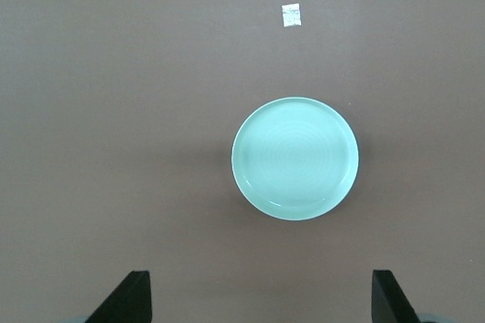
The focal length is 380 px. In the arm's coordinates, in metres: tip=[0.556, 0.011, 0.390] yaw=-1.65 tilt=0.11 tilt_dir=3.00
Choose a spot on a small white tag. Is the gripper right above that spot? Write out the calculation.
Small white tag: pixel (289, 10)
Spot straight below the gripper: (280, 126)
Gap right in the image ~ 0.017 m
Gap up in the image ~ 0.164 m
Image right, in the arm's axes = (cos(yaw), sin(yaw)) = (cos(-1.65), sin(-1.65)) = (-0.079, -0.997)
Image up, in the arm's axes = (-sin(yaw), cos(yaw)) = (0.997, -0.079)
Move = gap right * image right + gap up * image up = 0.017 * (-0.079, -0.997) + 0.164 * (0.997, -0.079) = (0.162, -0.030) m
New position = tip + move = (0.556, 0.011) + (0.162, -0.030) = (0.718, -0.019) m
Distance to move = sqrt(0.162**2 + (-0.030)**2) = 0.165 m
Lined up (within 0.02 m)? 0.165 >= 0.02, so no
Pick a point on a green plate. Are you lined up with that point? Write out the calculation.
Green plate: pixel (294, 157)
Spot straight below the gripper: (280, 126)
Gap right in the image ~ 0.020 m
Gap up in the image ~ -0.048 m
Image right, in the arm's axes = (cos(yaw), sin(yaw)) = (cos(-1.65), sin(-1.65)) = (-0.079, -0.997)
Image up, in the arm's axes = (-sin(yaw), cos(yaw)) = (0.997, -0.079)
Move = gap right * image right + gap up * image up = 0.020 * (-0.079, -0.997) + (-0.048) * (0.997, -0.079) = (-0.049, -0.016) m
New position = tip + move = (0.556, 0.011) + (-0.049, -0.016) = (0.507, -0.005) m
Distance to move = sqrt((-0.049)**2 + (-0.016)**2) = 0.052 m
Lined up (within 0.02 m)? 0.052 >= 0.02, so no
